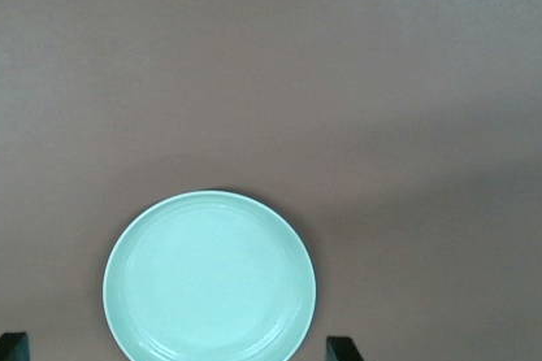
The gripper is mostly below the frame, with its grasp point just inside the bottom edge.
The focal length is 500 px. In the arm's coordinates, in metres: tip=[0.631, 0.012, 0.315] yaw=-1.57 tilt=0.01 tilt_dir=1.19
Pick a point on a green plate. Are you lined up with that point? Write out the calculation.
Green plate: at (209, 291)
Where the gripper would land: (204, 194)
Offset right in the image ≈ 0.003 m
Offset up in the image ≈ -0.100 m
Image right, in the arm's axes = (cos(yaw), sin(yaw)) = (cos(-1.57), sin(-1.57)) = (0.001, -1.000)
Image up, in the arm's axes = (-sin(yaw), cos(yaw)) = (1.000, 0.001)
Move = offset right × image right + offset up × image up = 0.003 × (0.001, -1.000) + (-0.100) × (1.000, 0.001) = (-0.100, -0.003) m
Goal = tip + move = (0.631, 0.012) + (-0.100, -0.003) = (0.531, 0.009) m
Length of the move = √((-0.100)² + (-0.003)²) = 0.100 m
Lined up (within 0.02 m)? 0.100 ≥ 0.02, so no
